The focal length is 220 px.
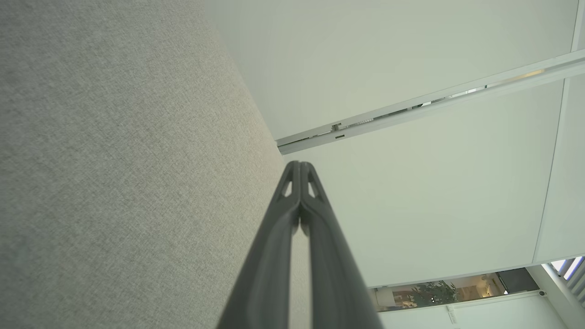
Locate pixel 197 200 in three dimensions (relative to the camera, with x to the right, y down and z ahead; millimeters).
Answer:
(-96, 44, 226)

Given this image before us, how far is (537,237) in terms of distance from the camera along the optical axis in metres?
0.98

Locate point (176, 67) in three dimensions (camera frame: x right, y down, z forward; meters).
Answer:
(-0.129, -0.100, 0.245)

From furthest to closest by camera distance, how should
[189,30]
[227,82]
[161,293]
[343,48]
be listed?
[343,48], [227,82], [189,30], [161,293]

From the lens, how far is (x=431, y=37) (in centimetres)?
63.9

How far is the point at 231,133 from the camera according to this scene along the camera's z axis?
0.31 meters

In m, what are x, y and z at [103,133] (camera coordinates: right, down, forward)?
(-0.137, -0.017, 0.158)

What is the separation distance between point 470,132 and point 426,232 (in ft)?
1.68

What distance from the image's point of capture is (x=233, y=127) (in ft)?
1.07

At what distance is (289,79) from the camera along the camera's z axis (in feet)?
2.46

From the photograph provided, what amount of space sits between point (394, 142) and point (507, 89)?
0.38 metres

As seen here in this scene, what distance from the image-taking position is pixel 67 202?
0.13m

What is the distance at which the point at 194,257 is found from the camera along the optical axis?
206 millimetres

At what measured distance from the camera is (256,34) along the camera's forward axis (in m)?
0.69

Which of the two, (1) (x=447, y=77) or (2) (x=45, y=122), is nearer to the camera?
(2) (x=45, y=122)

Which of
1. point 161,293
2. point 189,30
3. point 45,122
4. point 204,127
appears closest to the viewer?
point 45,122

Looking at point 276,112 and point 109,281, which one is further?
point 276,112

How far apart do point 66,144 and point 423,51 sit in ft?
2.67

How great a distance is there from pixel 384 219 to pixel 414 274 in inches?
18.17

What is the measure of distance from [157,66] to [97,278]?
0.19 m

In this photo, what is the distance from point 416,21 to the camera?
622 millimetres

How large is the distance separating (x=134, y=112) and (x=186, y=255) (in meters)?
0.13

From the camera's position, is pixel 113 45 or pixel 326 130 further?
pixel 326 130
